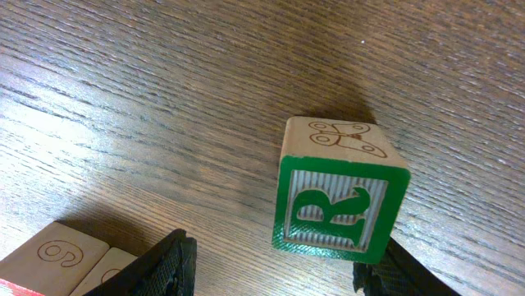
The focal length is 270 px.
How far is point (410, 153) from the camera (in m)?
0.089
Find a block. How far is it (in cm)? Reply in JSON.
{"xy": [345, 173], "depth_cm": 6.1}
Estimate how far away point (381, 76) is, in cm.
8.0
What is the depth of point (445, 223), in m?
0.097
